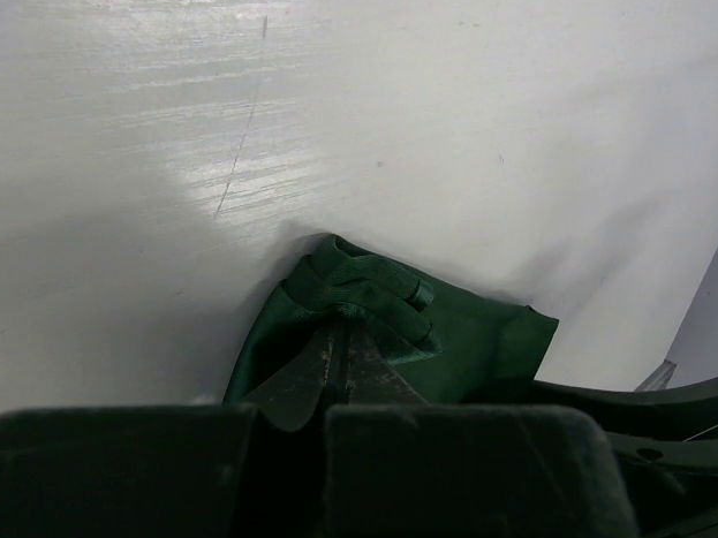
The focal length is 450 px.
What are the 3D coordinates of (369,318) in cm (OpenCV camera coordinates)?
(0.3, 1.6, 14.6)

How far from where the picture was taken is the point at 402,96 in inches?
5.22

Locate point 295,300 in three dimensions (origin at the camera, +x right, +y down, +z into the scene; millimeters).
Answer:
(-18, 9, 132)

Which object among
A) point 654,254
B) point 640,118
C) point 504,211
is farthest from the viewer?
point 654,254

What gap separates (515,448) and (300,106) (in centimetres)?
10.2

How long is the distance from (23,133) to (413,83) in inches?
3.82

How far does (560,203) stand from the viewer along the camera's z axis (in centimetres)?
22.1

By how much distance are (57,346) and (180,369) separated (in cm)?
3.2

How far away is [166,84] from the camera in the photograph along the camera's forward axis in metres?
0.09

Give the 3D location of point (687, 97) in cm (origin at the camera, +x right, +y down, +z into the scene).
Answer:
(19.3, -10.1, 26.2)

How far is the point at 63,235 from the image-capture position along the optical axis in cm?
9.4

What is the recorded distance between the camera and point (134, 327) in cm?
11.2

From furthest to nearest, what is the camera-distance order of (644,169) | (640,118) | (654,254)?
(654,254), (644,169), (640,118)

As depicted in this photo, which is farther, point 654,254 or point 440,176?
point 654,254

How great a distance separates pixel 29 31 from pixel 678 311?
2.001 feet

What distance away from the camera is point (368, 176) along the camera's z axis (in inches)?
5.42

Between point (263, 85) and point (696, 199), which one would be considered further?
point (696, 199)

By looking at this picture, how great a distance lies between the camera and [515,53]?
0.15m

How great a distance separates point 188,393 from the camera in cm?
13.1

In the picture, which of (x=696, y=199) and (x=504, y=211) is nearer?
(x=504, y=211)

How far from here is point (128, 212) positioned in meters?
0.10

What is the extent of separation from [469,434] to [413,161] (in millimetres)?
124
